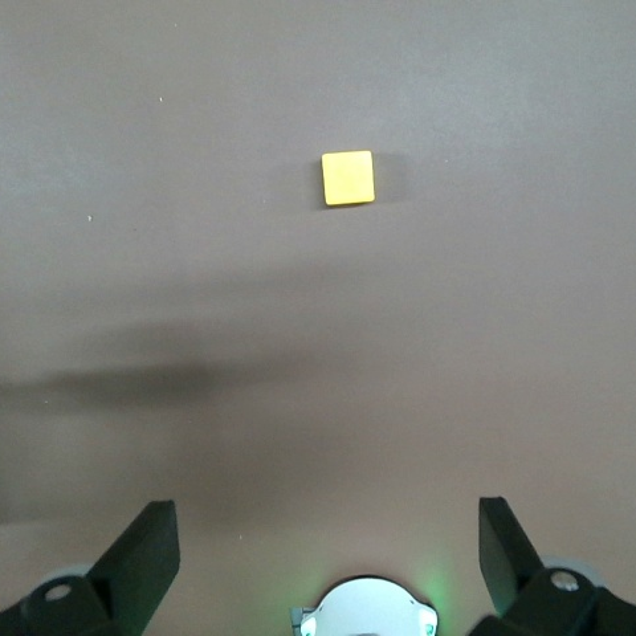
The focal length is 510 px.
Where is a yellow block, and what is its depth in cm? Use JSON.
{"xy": [349, 171], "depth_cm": 52.2}
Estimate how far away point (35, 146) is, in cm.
55.2
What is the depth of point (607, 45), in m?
0.52
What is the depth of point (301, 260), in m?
0.58
